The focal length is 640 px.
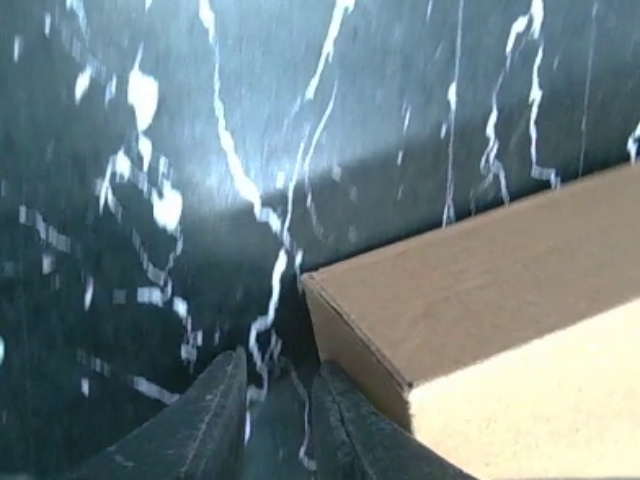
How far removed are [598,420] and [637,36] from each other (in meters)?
0.096

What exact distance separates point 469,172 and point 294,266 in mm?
49

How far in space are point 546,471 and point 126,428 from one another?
92 millimetres

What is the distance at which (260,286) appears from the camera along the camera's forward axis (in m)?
0.144

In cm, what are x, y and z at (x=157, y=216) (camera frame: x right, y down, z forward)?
(-3.3, -0.5, 12.9)

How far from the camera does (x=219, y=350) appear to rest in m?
0.145

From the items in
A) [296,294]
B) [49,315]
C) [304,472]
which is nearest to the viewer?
[49,315]

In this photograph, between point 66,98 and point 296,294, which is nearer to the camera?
point 66,98

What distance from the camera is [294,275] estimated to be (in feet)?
0.482

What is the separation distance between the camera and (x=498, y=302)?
0.127 meters

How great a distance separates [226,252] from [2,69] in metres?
0.055

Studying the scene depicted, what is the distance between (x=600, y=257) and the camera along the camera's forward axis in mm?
137

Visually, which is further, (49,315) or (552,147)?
(552,147)

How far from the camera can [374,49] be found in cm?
13.7

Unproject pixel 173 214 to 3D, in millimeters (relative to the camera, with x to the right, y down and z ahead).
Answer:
(-30, -5, 130)

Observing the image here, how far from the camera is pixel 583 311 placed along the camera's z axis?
12.1 centimetres

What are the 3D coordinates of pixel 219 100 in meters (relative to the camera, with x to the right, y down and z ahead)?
(-0.020, -0.027, 0.126)

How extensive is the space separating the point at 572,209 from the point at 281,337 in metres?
0.076

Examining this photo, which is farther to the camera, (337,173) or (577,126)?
(577,126)

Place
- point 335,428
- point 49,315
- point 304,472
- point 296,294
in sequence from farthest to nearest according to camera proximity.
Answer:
point 304,472, point 296,294, point 49,315, point 335,428

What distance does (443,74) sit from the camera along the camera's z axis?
0.480 ft

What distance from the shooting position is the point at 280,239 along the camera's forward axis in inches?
5.60

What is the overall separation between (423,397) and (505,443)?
0.084 feet
